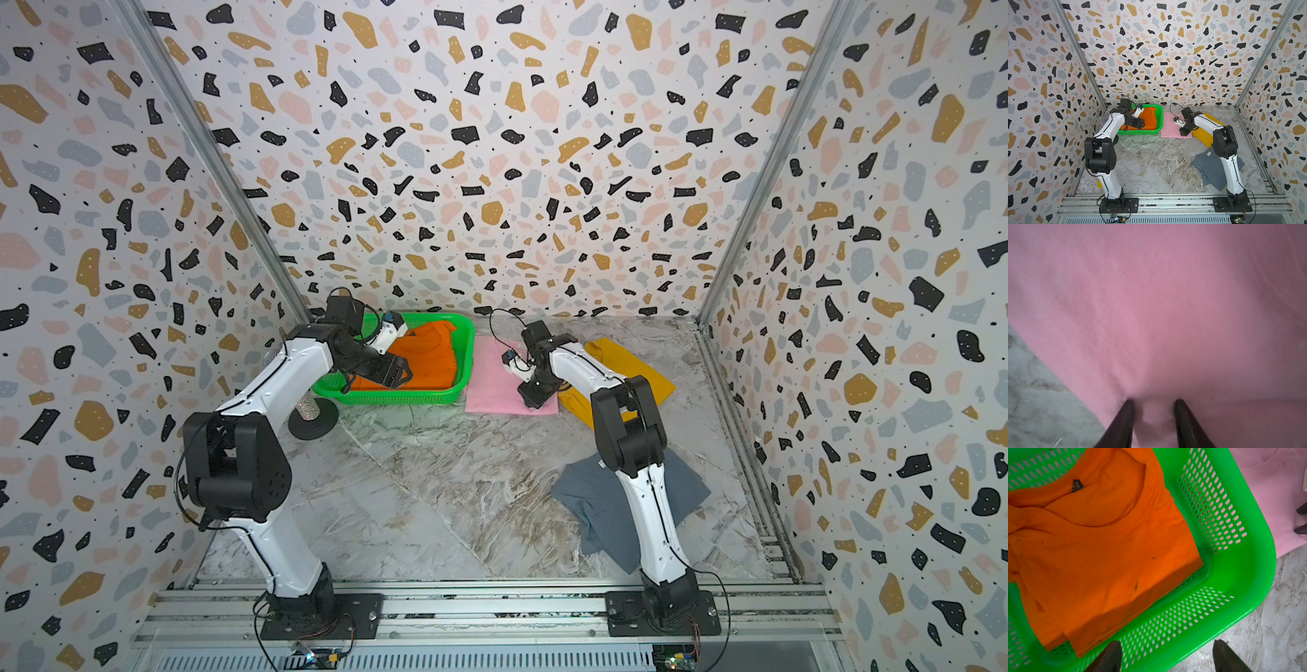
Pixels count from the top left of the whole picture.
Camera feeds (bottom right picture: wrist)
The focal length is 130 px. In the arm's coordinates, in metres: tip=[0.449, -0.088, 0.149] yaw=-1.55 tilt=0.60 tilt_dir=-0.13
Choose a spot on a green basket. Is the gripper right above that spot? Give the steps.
Green basket: at (1248, 563)
Where the gripper would land: (1162, 618)
Gap right in the picture ≈ 0.103 m
Gap up in the picture ≈ 0.066 m
Picture right, in the arm's axes = (cos(yaw), sin(yaw)) = (cos(-1.55), sin(-1.55)) = (0.021, -1.000)
Picture up, in the arm's axes = (-sin(yaw), cos(yaw)) = (1.000, 0.021)
Move = gap right * picture right + gap up * picture up = 0.103 * (0.021, -1.000) + 0.066 * (1.000, 0.021) = (0.068, -0.102) m
New position = tip + move = (0.449, -0.088) + (0.068, -0.102) = (0.517, -0.190) m
Length of the move = sqrt(0.068^2 + (-0.102)^2) = 0.123 m
Lined up (within 0.02 m)? 0.123 >= 0.02, so no
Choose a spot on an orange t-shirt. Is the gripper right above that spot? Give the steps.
Orange t-shirt: at (1096, 551)
Where the gripper would land: (1162, 618)
Gap right in the picture ≈ -0.097 m
Gap up in the picture ≈ 0.089 m
Picture right, in the arm's axes = (cos(yaw), sin(yaw)) = (cos(-1.55), sin(-1.55)) = (0.021, -1.000)
Picture up, in the arm's axes = (-sin(yaw), cos(yaw)) = (1.000, 0.021)
Move = gap right * picture right + gap up * picture up = -0.097 * (0.021, -1.000) + 0.089 * (1.000, 0.021) = (0.087, 0.099) m
New position = tip + move = (0.449, -0.088) + (0.087, 0.099) = (0.536, 0.011) m
Length of the move = sqrt(0.087^2 + 0.099^2) = 0.132 m
Lined up (within 0.02 m)? 0.132 >= 0.02, so no
